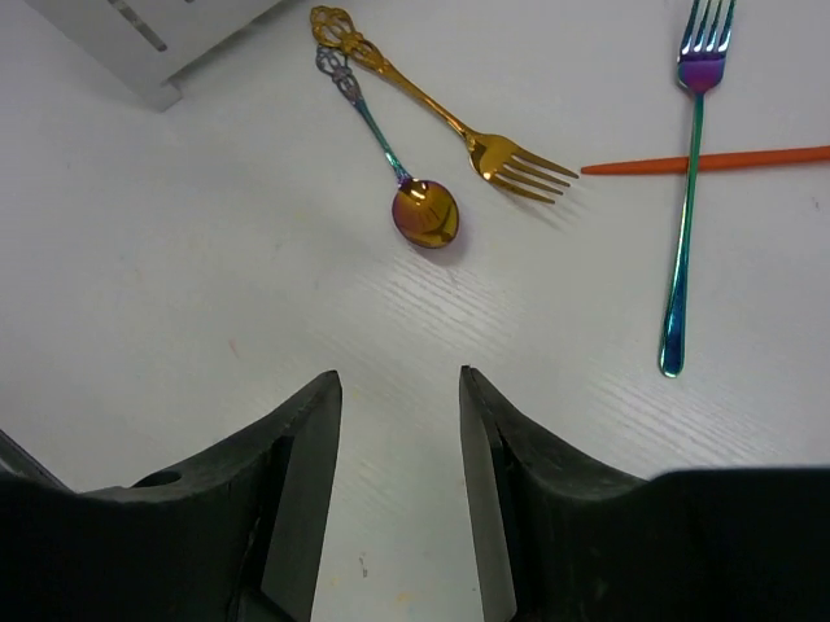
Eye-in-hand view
Looking at this frame, how far are the fingertips from the gold fork seen at 506,165, in mm? No need to be exact. Return JSON.
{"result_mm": 178}
What lateral offset do the fingertips have to make up to be aligned with the orange stick seen at 808,154, in mm? No need to be exact. Return JSON. Count left as positive.
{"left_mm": -201}
Going 97 millimeters along the direction the fingers point: short of the orange stick seen at 808,154 still? Return JSON.
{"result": true}
